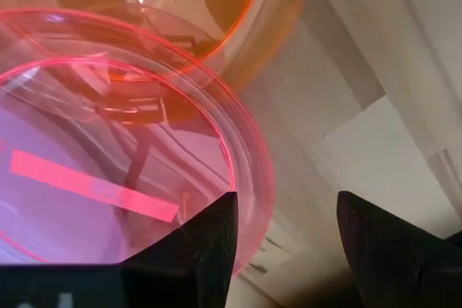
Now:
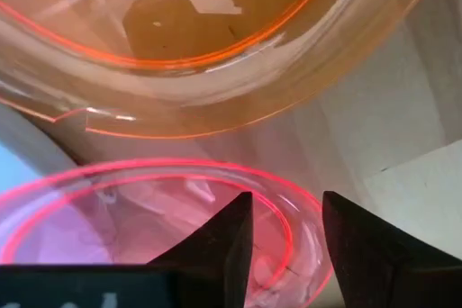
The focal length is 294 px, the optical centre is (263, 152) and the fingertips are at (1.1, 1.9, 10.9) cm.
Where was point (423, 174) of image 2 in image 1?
[355, 135]
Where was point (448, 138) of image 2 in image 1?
[362, 104]
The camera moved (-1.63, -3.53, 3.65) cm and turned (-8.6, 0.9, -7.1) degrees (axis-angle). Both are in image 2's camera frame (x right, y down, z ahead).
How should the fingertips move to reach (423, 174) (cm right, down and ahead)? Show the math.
In image 1: (355, 135)
Lens distortion: small
Without the rotation = (355, 135) rotated by (8.6, -0.9, 7.1) degrees = (356, 102)
Shift in y = 102 - 174 = -72 px
Pixels from centre = 102 - 152 = -50 px
Depth = (focal length * move down - pixels from centre * move ahead) / shift = (294 * (-3.53) - (-50) * 3.65) / (-72) = (-1037.82 - (-182.5)) / (-72) = -855.32 / (-72) = 11.9 cm
Right of the camera = (x - centre x) * depth / focal length = (423 - 263) * 11.9 / 294 = 6.5 cm
Down from the camera = (y - centre y) * depth / focal length = (174 - 152) * 11.9 / 294 = 0.9 cm
From the fingertips = (right, down, depth) - fingertips = (6.5, 0.9, 11.9) - (1.1, 1.9, 10.9) = (5.4, -1.0, 1.0) cm
Would closing now pinch that exact spot? no
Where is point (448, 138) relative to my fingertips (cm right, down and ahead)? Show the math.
In image 1: (362, 104)
Lens distortion: small
Without the rotation = (362, 104) rotated by (8.6, -0.9, 7.1) degrees = (368, 71)
Shift in x = 368 - 448 = -80 px
Pixels from centre = 368 - 263 = 105 px
Depth = (focal length * move right - pixels from centre * move ahead) / shift = (294 * (-1.63) - 105 * 3.65) / (-80) = (-479.22 - 383.25) / (-80) = -862.47 / (-80) = 10.8 cm
Right of the camera = (x - centre x) * depth / focal length = (448 - 263) * 10.8 / 294 = 6.8 cm
Down from the camera = (y - centre y) * depth / focal length = (138 - 152) * 10.8 / 294 = -0.5 cm
From the fingertips = (right, down, depth) - fingertips = (6.8, -0.5, 10.8) - (1.1, 1.9, 10.9) = (5.7, -2.4, -0.1) cm
Would closing now pinch that exact spot? no
